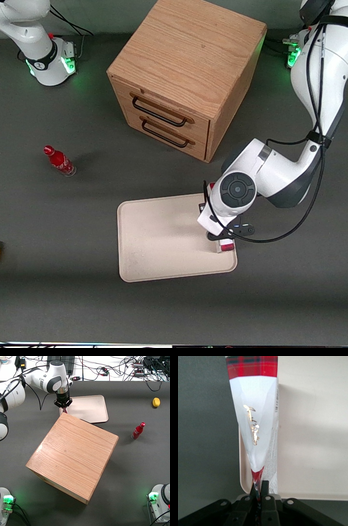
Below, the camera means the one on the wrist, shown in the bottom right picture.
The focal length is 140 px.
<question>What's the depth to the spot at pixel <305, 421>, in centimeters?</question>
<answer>It's about 23.1 centimeters away.</answer>
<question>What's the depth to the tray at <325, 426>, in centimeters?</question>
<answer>It's about 23.1 centimeters away.</answer>
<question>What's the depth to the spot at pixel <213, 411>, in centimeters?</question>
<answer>It's about 23.5 centimeters away.</answer>
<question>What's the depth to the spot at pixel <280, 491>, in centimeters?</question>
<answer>It's about 26.5 centimeters away.</answer>
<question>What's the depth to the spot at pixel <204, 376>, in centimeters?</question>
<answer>It's about 22.1 centimeters away.</answer>
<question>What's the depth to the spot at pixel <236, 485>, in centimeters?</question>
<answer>It's about 27.0 centimeters away.</answer>
